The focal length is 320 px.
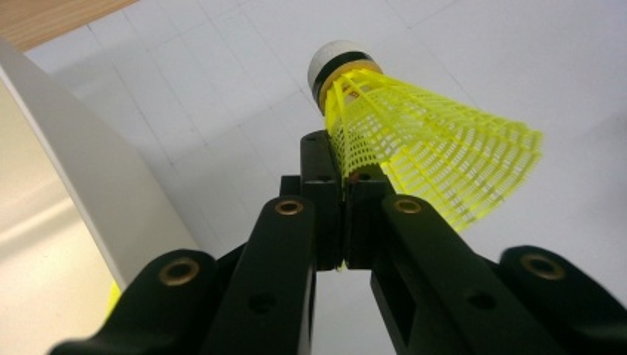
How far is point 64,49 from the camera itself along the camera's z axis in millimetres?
268

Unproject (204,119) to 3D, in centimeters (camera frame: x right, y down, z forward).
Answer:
(-8.8, -4.8, 25.9)

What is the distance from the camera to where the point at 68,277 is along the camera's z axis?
8.69 inches

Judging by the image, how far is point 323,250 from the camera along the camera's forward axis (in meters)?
0.090

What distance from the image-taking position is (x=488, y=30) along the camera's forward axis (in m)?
0.299

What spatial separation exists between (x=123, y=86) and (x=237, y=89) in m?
0.093

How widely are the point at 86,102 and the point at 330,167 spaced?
0.255m

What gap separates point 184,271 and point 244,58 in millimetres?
248

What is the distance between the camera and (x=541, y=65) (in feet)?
0.957

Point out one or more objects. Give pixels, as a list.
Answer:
- yellow shuttlecock (414, 141)

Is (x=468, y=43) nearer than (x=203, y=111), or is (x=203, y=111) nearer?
(x=203, y=111)

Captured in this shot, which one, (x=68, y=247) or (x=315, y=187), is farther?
(x=68, y=247)

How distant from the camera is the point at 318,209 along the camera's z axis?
87 mm

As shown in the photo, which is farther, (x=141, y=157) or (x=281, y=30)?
(x=281, y=30)

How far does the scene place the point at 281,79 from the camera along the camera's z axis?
0.894 ft

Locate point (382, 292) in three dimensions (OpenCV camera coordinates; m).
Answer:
(0.018, 0.030, 0.083)

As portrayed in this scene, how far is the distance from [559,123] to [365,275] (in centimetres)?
21.7

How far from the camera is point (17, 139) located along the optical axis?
0.223 metres
